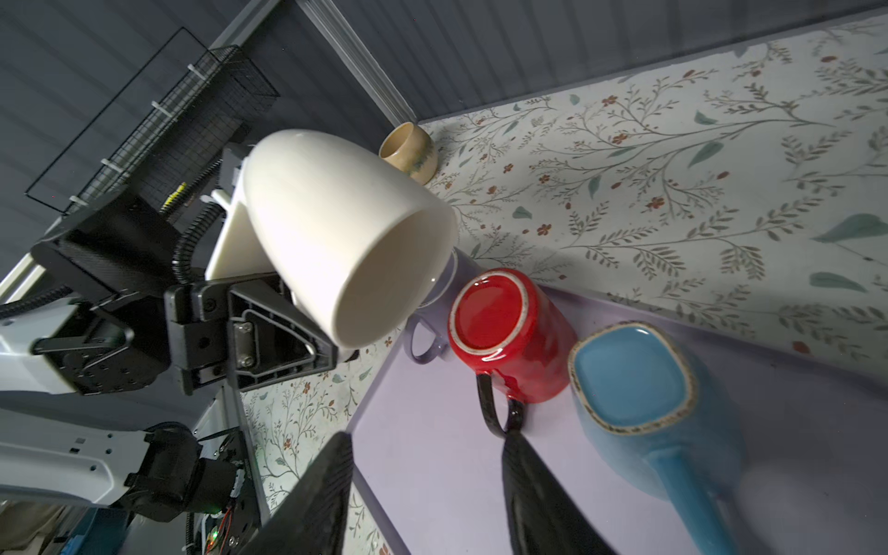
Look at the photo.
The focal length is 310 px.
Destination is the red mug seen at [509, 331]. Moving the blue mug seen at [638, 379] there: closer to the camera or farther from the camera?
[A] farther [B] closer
A
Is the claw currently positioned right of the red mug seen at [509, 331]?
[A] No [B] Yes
A
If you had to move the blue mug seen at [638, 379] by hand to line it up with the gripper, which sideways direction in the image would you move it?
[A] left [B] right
A
